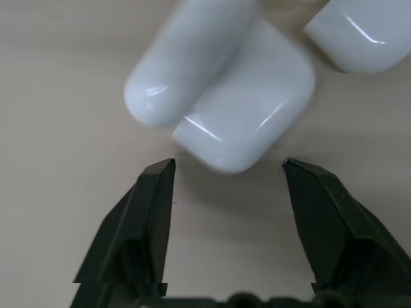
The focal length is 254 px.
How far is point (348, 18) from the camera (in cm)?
6.8
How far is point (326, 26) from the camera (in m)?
0.072
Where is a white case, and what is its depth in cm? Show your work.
Position in the image: (247, 109)
Opposite edges: (206, 164), (295, 45)
Span in the image = sqrt((295 - 206)**2 + (164 - 45)**2) = 149 px
True span ~ 4.6 cm
Distance from the camera = focal length * true span / span in the image = 254 * 4.6 / 149 = 7.8 cm
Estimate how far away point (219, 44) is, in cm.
6.8
